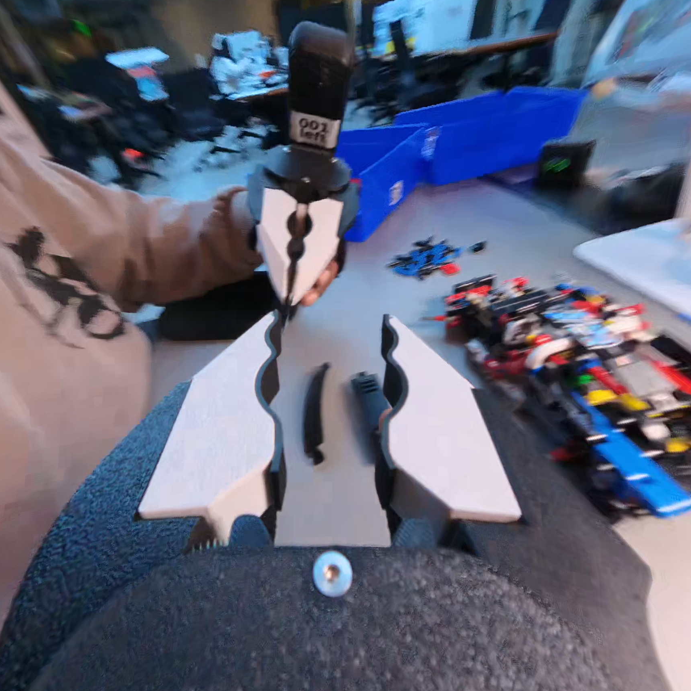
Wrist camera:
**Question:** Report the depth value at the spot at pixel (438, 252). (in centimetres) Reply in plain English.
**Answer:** The distance between the lens and the spot at pixel (438, 252) is 44.8 centimetres.

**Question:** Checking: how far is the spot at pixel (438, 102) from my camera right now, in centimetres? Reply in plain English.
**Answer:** Looking through the camera, the spot at pixel (438, 102) is about 317.6 centimetres away.

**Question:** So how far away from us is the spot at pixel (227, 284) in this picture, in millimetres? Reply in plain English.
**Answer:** The depth of the spot at pixel (227, 284) is 430 millimetres.

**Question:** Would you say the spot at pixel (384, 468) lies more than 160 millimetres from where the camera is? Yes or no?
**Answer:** No.

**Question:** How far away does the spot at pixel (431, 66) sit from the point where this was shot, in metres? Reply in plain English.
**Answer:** The spot at pixel (431, 66) is at a depth of 2.939 metres.

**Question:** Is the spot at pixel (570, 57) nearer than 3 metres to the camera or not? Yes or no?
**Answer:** No.

